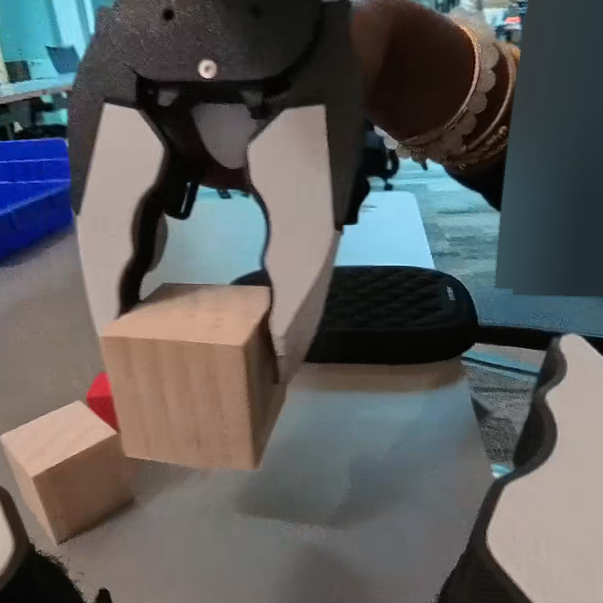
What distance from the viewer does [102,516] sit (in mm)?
228

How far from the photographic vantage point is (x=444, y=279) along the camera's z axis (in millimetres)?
414

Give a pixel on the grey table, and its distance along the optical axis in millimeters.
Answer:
(304, 564), 206 millimeters

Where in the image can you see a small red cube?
[102,399]

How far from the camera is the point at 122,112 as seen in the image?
191 millimetres

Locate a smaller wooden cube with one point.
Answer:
(69,476)

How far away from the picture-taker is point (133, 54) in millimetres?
188

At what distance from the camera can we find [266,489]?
9.62 inches
